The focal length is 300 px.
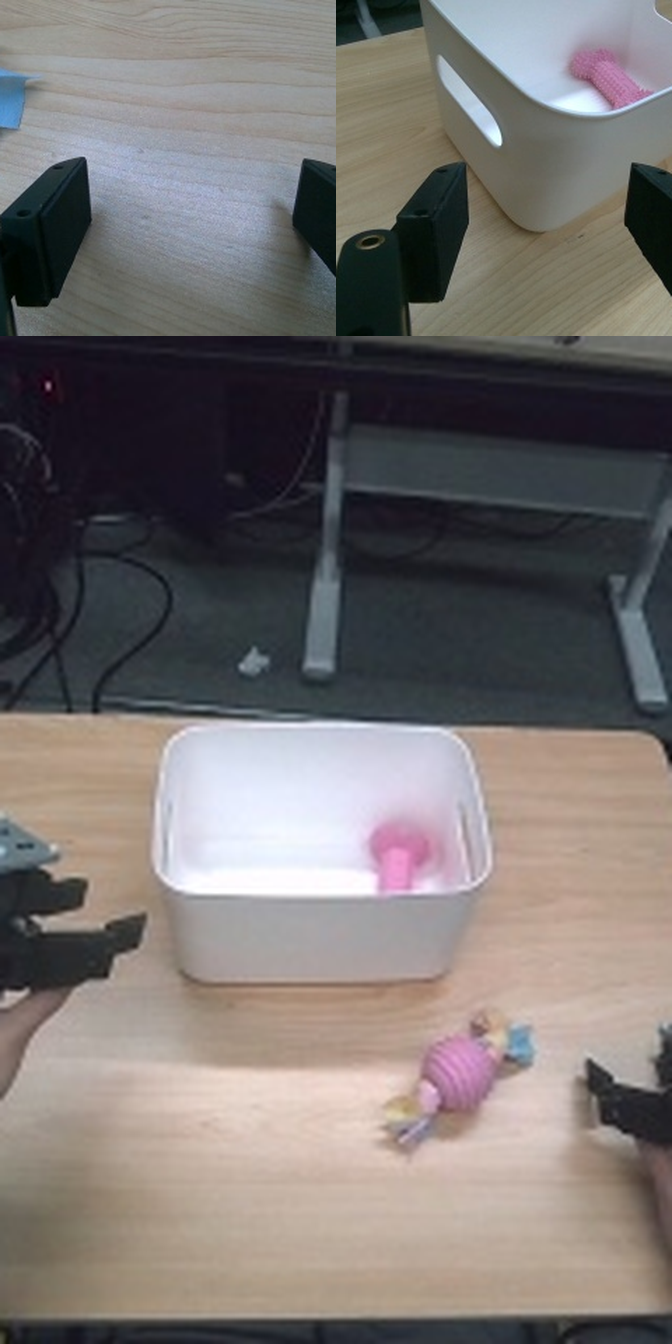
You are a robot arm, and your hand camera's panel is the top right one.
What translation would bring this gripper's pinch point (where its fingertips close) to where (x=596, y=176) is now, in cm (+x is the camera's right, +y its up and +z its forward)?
(4.7, 0.2, 8.5)

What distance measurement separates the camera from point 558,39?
0.34 m

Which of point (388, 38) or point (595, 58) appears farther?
point (388, 38)

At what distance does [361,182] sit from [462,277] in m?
0.12

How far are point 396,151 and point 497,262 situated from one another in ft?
0.47

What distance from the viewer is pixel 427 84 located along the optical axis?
1.159ft

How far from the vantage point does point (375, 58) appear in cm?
37.6

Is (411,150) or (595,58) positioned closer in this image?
(411,150)

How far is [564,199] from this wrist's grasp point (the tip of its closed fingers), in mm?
97

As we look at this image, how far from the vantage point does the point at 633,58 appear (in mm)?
362

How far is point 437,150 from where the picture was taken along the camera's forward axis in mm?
299

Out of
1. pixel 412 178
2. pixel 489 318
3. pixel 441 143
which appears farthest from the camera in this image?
pixel 441 143

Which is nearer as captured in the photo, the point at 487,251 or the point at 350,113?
the point at 487,251

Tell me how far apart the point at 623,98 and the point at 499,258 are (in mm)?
212

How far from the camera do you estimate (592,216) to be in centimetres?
27.0

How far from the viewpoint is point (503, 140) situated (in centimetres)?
18.1

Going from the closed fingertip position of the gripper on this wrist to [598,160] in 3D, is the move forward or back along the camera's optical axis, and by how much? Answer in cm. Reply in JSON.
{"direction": "forward", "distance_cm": 6.2}

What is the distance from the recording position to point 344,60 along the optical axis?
0.37 metres

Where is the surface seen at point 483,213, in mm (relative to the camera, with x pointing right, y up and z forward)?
(-17, -39, 263)

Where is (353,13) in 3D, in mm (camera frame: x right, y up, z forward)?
(-770, 794, 1586)

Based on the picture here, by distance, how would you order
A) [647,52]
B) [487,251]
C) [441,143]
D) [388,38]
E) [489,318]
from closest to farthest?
[489,318] < [487,251] < [441,143] < [647,52] < [388,38]

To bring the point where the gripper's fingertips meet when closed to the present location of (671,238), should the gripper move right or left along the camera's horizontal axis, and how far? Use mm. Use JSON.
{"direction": "right", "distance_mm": 28}

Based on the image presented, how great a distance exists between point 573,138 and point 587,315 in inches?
5.84

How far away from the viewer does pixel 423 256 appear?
72 millimetres

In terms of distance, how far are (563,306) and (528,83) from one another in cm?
24.2

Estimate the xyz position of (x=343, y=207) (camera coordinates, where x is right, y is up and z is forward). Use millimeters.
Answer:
(-132, -33, 256)

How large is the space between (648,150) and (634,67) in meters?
0.18
